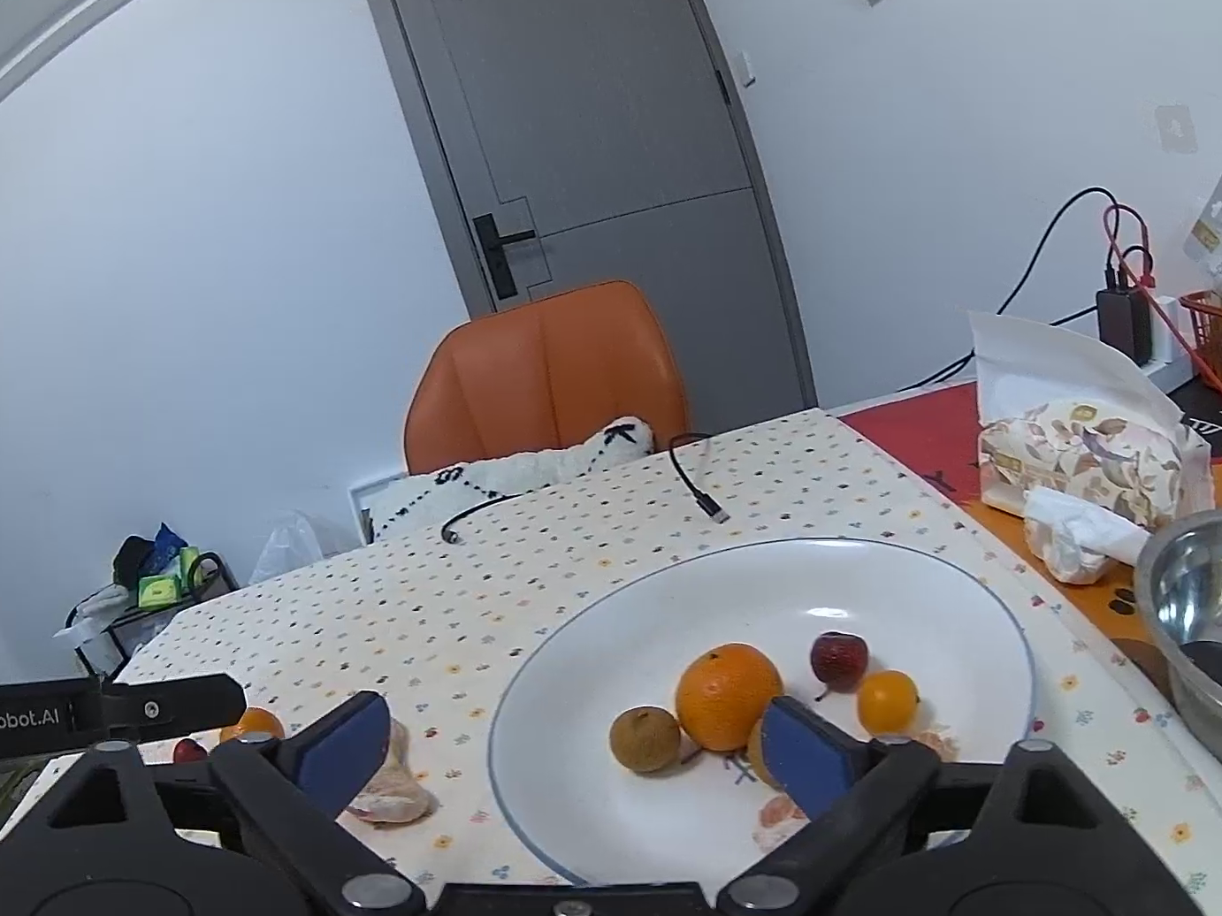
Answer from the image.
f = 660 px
the tissue pack @ (x=1086, y=454)–the brown longan @ (x=645, y=738) distance ... 27 cm.
width of the brown longan in scene ... 3 cm.
the red berry z-depth ... 25 cm.
lens-to-plate distance ... 25 cm.
